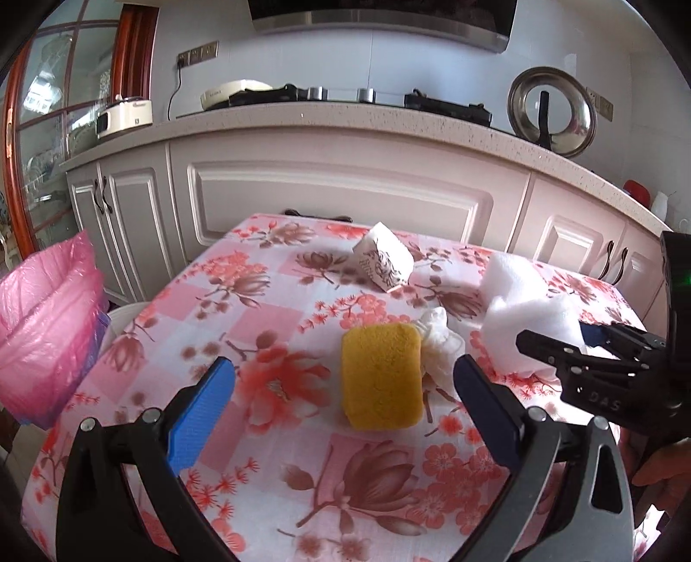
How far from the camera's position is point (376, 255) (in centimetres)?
28.4

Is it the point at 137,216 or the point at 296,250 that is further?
the point at 137,216

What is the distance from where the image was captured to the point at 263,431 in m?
0.154

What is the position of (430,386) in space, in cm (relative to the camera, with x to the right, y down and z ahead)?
(6.8, 8.1, 19.3)

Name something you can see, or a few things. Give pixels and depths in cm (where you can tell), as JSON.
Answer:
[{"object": "yellow sponge", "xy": [380, 376], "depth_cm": 15.2}, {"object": "floral tablecloth", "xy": [259, 303], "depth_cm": 26.2}, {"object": "crumpled white tissue", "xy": [439, 346], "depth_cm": 17.2}, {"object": "pink liner", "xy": [43, 329]}, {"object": "crushed printed carton", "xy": [382, 262], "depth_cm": 28.1}]

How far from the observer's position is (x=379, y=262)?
0.284 metres

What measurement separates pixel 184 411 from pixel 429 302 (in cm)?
25.9

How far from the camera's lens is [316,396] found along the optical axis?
0.599 feet

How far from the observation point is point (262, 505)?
0.365 feet

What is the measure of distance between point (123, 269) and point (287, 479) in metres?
0.993

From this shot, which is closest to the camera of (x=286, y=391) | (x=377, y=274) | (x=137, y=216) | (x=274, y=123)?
(x=286, y=391)

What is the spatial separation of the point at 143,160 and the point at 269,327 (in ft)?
1.999

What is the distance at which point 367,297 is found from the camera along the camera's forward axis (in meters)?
0.283

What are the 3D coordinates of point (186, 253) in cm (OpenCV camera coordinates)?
(-41.7, -8.3, 61.1)

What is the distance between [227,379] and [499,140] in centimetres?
43.7

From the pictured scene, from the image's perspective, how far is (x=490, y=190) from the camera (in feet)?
1.253

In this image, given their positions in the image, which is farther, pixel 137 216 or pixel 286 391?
pixel 137 216

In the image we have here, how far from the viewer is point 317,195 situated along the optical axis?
1.511ft
